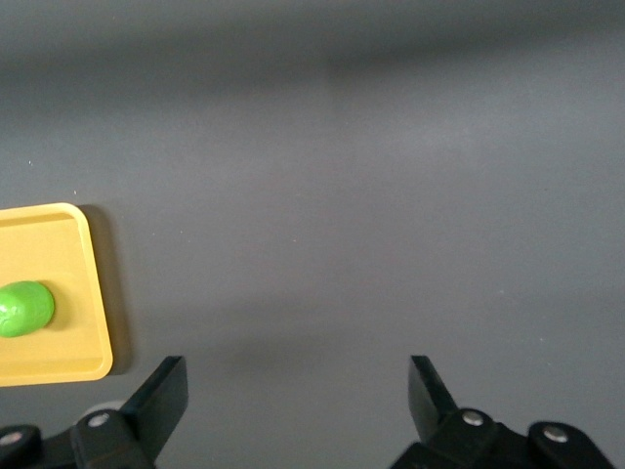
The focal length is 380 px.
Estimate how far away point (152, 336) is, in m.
0.57
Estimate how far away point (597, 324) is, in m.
0.51
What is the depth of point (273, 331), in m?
0.55
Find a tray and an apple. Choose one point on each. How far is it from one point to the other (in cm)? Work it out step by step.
Tray: at (93, 313), depth ≈ 57.0 cm
Apple: at (24, 308), depth ≈ 51.8 cm
Difference across the image ≈ 6.7 cm
Depth difference = 57.0 - 51.8 = 5.2 cm
Distance = √(difference across the image² + depth difference²) = √(6.7² + 5.2²) = 8.5 cm
